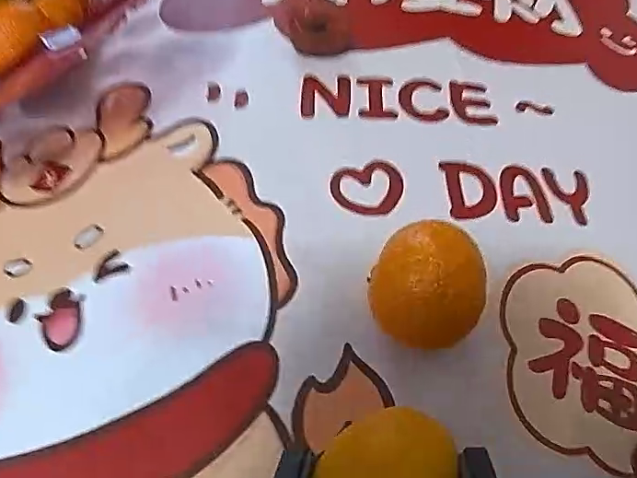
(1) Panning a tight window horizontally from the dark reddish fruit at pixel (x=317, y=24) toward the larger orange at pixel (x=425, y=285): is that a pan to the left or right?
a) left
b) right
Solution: b
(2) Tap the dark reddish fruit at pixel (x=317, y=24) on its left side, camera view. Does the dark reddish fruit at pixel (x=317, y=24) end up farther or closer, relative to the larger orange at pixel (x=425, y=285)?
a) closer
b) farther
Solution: a
